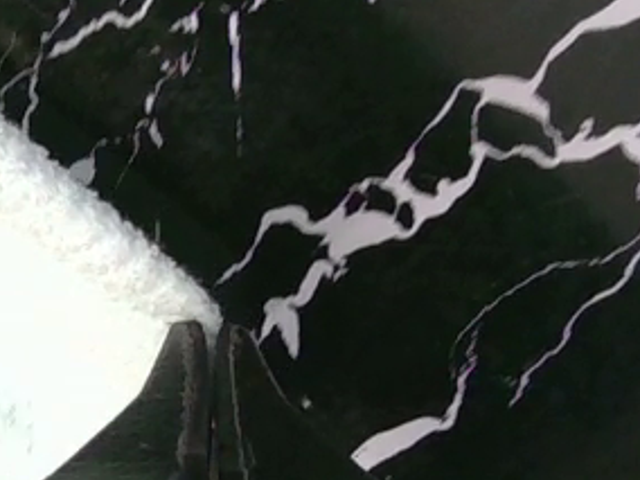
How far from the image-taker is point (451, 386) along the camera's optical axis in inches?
7.97

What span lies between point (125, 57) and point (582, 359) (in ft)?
0.404

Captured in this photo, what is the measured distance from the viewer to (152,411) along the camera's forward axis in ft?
0.339

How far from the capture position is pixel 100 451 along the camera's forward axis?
0.296ft

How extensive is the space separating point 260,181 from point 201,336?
0.067 metres

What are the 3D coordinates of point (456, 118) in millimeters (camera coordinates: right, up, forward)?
(30, 27, 201)

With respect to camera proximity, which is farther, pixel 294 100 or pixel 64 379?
pixel 294 100

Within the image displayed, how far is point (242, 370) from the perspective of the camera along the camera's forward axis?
4.73 inches

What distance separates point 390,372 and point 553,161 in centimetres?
5.9

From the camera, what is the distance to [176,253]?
7.88 inches

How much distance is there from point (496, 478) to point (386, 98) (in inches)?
3.50

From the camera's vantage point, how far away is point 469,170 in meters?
0.201

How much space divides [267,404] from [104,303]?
0.062 metres

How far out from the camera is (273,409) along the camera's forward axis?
106mm

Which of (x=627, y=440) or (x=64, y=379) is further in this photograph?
(x=627, y=440)

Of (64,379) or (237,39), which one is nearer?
(64,379)

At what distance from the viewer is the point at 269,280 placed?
0.657ft

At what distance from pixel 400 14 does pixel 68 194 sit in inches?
3.44

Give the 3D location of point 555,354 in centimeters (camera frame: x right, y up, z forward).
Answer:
(5.2, -2.6, 20.3)

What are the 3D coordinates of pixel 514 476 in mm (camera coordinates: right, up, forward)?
(43, -53, 204)

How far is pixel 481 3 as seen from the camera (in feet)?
0.658
